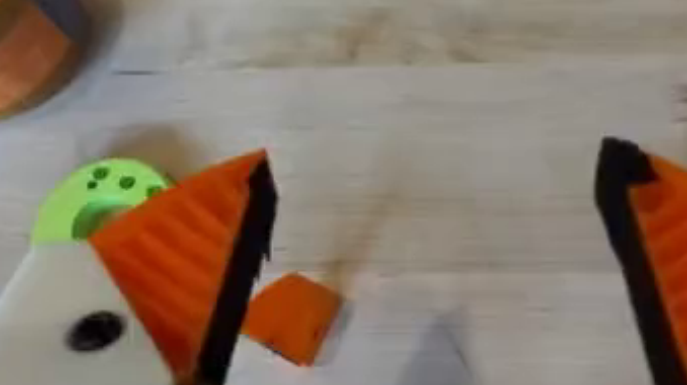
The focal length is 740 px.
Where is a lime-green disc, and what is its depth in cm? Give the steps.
Pixel: (104, 191)
Edges: (31, 236), (145, 163)
Size in the image = sqrt((145 - 31)^2 + (236 - 163)^2) = 135 px
Physical size: about 7.7 cm
Depth = focal length * physical size / size in the image = 740 * 7.7 / 135 = 42.2 cm
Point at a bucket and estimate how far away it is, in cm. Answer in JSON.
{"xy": [5, 61], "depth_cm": 44.7}
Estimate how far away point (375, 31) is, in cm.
49.5
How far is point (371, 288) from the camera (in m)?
0.425
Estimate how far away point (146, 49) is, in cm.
50.3
